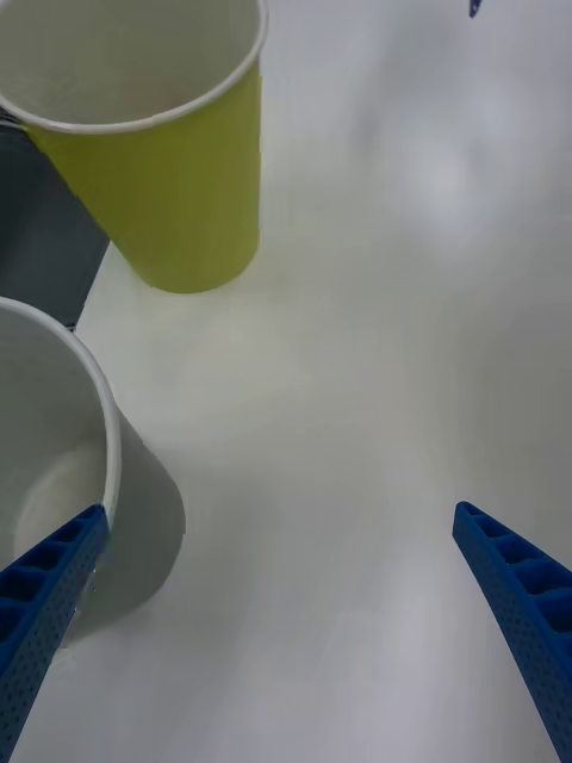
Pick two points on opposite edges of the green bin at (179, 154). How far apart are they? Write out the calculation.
Actual size ≈ 17.8 cm
Opposite edges: (37, 146), (259, 146)
Size in pixels = 259 - 37 = 222 px
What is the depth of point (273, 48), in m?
0.664
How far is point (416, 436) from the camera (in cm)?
44.5
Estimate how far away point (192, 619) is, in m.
0.394
